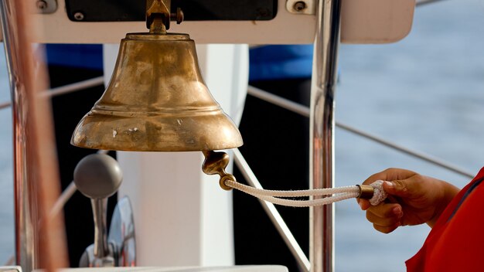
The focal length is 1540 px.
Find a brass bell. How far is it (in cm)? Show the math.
Location: (156, 101)
Opposite edges: (97, 101), (219, 106)
Apparent size = √((219 − 97)² + (106 − 101)²) = 122 px
True size ≈ 14.1 cm
Distance = focal length × true size / apparent size = 1540 × 14.1 / 122 = 178.0 cm
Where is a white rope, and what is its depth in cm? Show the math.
Location: (311, 202)
Opposite edges: (224, 182), (385, 195)
Apparent size = √((385 − 224)² + (195 − 182)²) = 162 px
True size ≈ 19.7 cm
Distance = focal length × true size / apparent size = 1540 × 19.7 / 162 = 187.3 cm
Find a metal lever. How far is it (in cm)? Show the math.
Location: (98, 190)
Opposite edges: (97, 154), (98, 266)
Apparent size = √((98 − 97)² + (266 − 154)²) = 112 px
True size ≈ 16.6 cm
Distance = focal length × true size / apparent size = 1540 × 16.6 / 112 = 228.3 cm
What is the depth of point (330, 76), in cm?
216.1
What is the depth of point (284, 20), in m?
2.148
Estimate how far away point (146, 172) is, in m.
2.541
